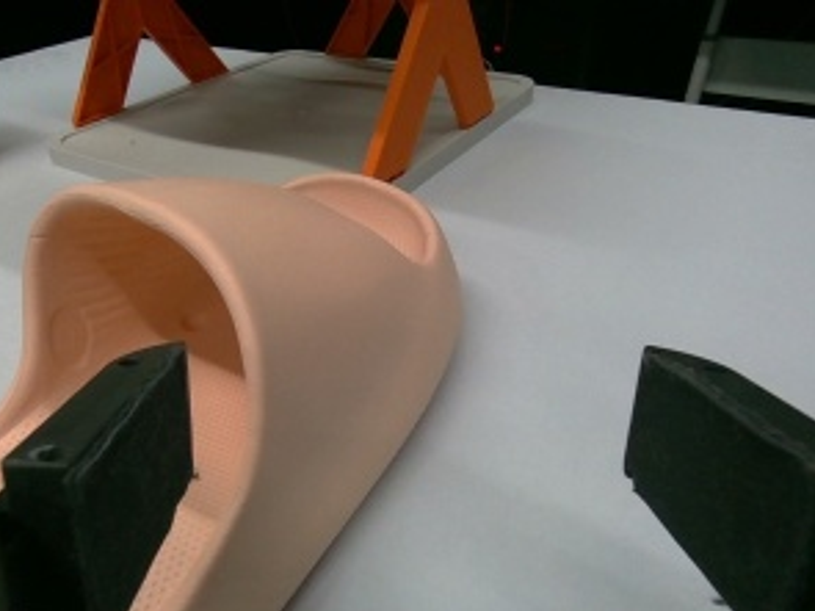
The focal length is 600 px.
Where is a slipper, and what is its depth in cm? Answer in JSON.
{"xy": [296, 275], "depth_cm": 14.1}
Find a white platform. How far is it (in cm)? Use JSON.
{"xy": [272, 125], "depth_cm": 39.1}
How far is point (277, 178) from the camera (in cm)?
32.3
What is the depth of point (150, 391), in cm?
8.0
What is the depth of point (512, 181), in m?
0.328
